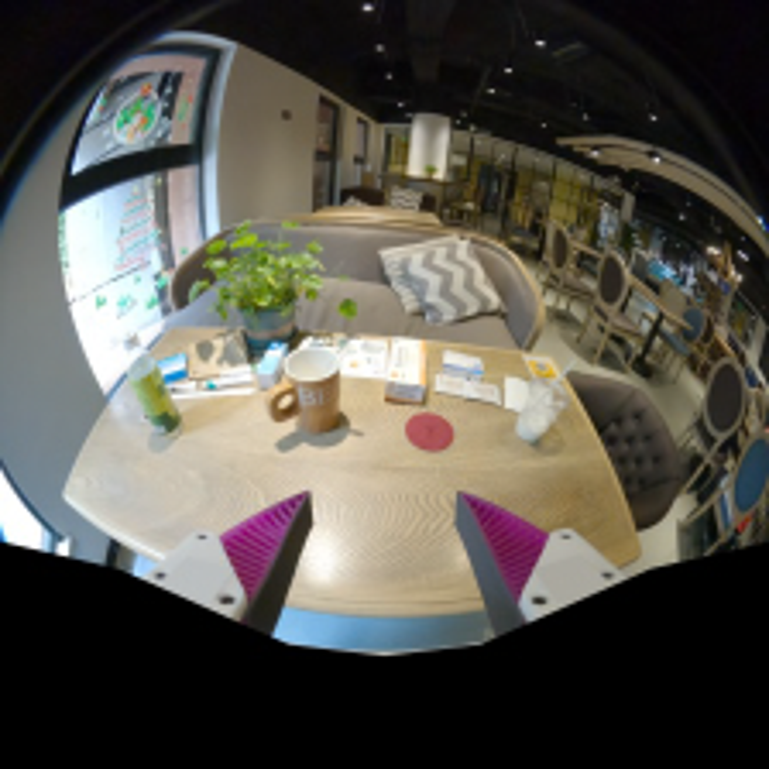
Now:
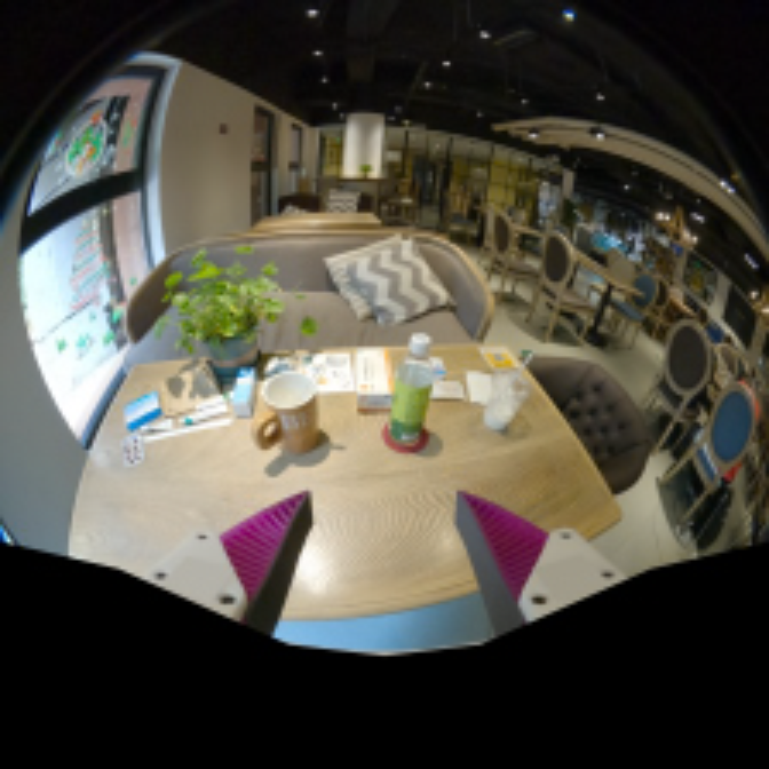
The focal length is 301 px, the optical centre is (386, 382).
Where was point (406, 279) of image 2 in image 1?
[459, 280]
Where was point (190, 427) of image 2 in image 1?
[211, 392]
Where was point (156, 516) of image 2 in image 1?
[157, 471]
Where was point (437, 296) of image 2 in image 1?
[489, 301]
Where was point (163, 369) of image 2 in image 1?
[198, 334]
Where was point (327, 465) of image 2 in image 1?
[341, 449]
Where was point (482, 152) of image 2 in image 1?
[546, 166]
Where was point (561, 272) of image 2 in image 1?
[615, 294]
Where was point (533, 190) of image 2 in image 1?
[595, 210]
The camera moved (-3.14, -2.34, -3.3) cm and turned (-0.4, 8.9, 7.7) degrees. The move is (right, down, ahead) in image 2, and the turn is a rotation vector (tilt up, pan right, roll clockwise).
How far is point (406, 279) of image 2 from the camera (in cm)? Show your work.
Same point in image 1: (459, 280)
Lens distortion: small
With the camera's turn undone = (459, 280) rotated by (0.4, -8.9, -7.7) degrees = (397, 274)
Disparity in x = 397 - 406 = -9 px, too small to triangulate
Estimated depth ~ 137.5 cm
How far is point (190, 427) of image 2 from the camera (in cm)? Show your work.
Same point in image 1: (211, 392)
Lens distortion: too large to triangulate
Estimated depth ~ 53.3 cm
